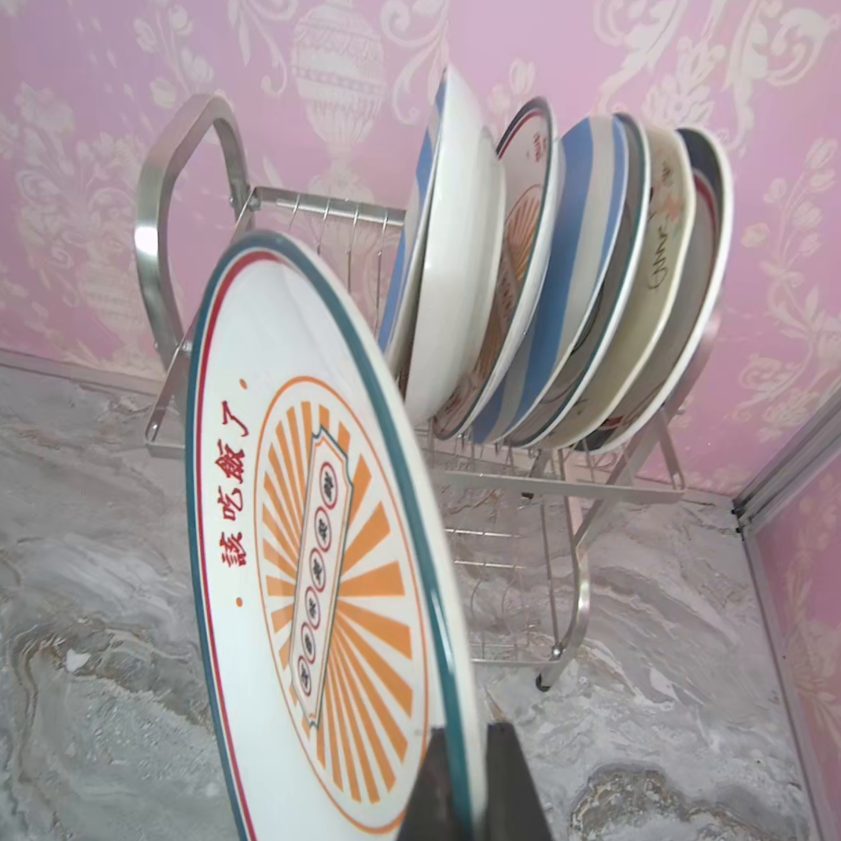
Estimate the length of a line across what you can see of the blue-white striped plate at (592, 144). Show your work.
True size ≈ 17.0 cm
Edges: (514, 427), (612, 117)
Size in the image = √((612 − 514)² + (427 − 117)²) = 325 px
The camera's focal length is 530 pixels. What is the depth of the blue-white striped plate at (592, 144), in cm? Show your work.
Distance from the camera = focal length × true size ÷ size in the image = 530 × 17.0 ÷ 325 = 27.7 cm
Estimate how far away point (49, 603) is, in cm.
52.4
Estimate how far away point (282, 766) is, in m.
0.182
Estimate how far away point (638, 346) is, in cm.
26.9
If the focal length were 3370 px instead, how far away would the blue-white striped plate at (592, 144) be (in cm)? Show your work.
Distance from the camera = focal length × true size ÷ size in the image = 3370 × 17.0 ÷ 325 = 176.3 cm
